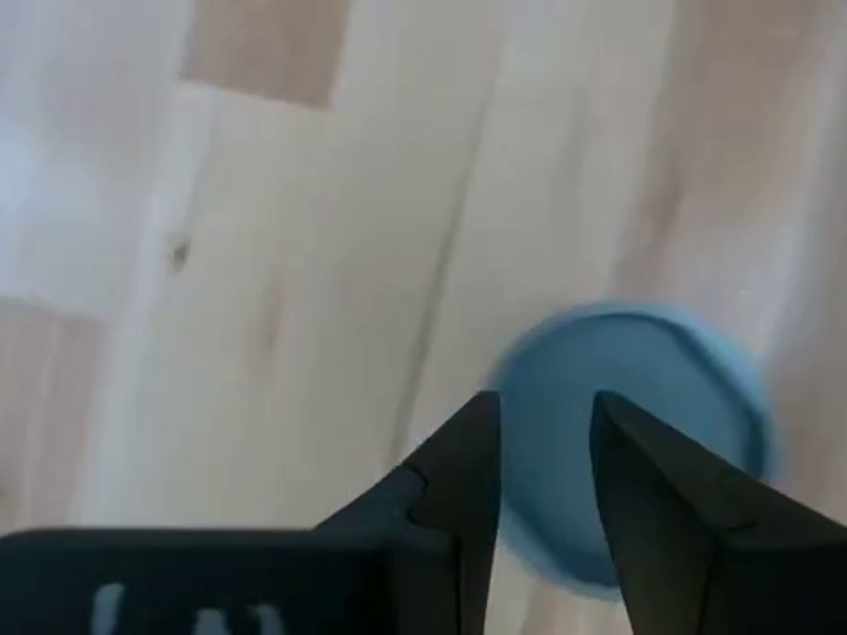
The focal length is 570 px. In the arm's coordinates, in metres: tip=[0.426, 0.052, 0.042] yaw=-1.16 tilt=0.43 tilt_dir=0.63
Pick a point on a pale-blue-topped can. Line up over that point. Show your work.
Pale-blue-topped can: pixel (551, 424)
Where the gripper would land: (550, 415)
Error right in the picture ≈ 0.001 m
Error up in the picture ≈ -0.001 m
Picture right, in the arm's axes = (cos(yaw), sin(yaw)) = (cos(-1.16), sin(-1.16)) = (0.399, -0.917)
Picture up, in the arm's axes = (-sin(yaw), cos(yaw)) = (0.917, 0.399)
Move = error right × picture right + error up × picture up = 0.001 × (0.399, -0.917) + (-0.001) × (0.917, 0.399) = (-0.001, -0.001) m
Target = tip + move = (0.426, 0.052) + (-0.001, -0.001) = (0.425, 0.051) m
Length of the move = √((-0.001)² + (-0.001)²) = 0.001 m
Lined up before moving (within 0.02 m)? 0.001 < 0.02, so yes
